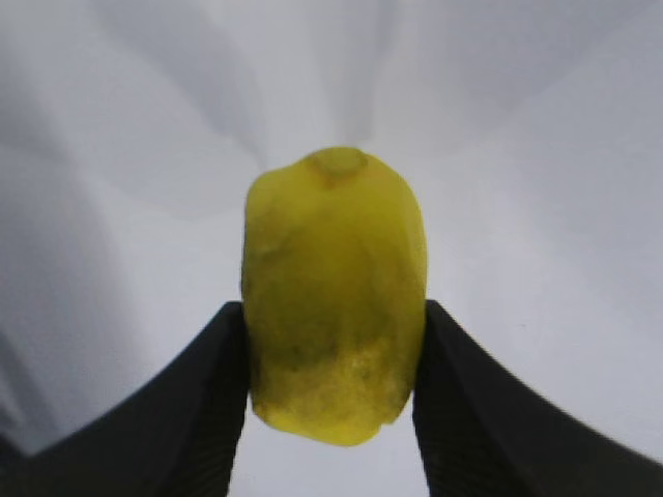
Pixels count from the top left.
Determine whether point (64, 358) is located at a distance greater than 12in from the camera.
No
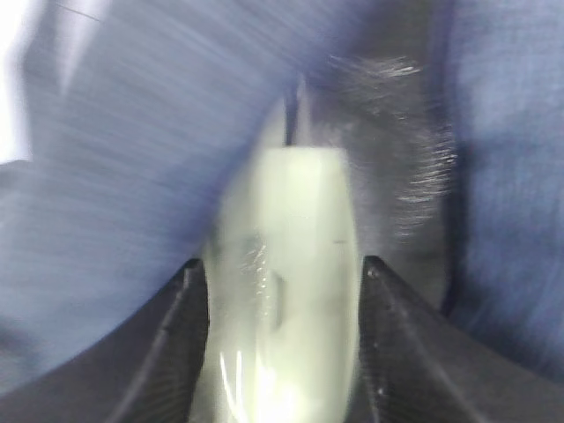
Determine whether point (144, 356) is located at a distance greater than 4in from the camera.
No
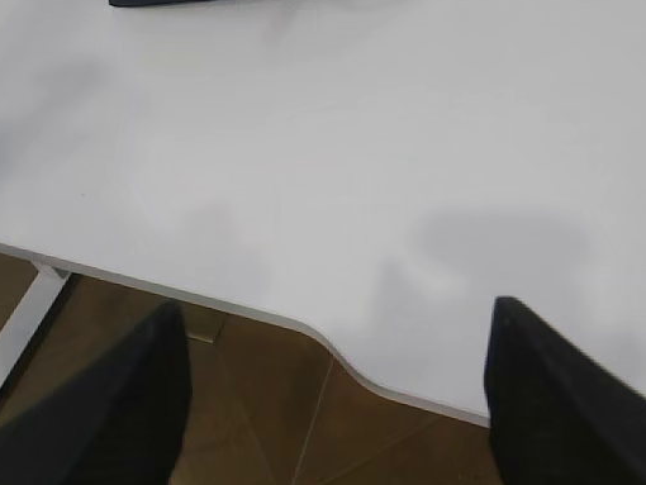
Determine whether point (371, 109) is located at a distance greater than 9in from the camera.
Yes
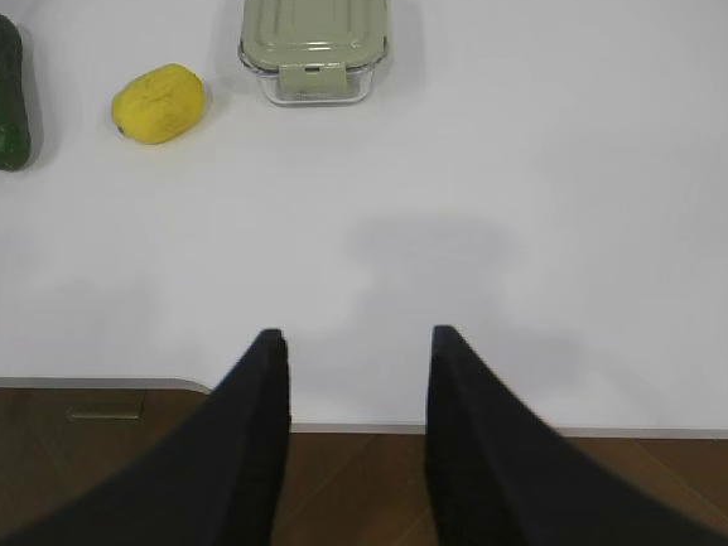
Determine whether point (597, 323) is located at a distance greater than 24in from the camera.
No
